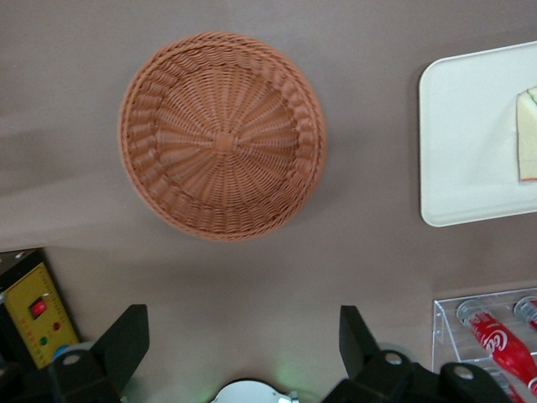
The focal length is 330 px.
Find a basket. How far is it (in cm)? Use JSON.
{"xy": [222, 132], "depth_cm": 48.8}
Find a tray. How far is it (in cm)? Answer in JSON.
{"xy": [468, 91], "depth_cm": 48.1}
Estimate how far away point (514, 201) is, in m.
0.543
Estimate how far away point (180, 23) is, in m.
0.450
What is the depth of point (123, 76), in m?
0.475
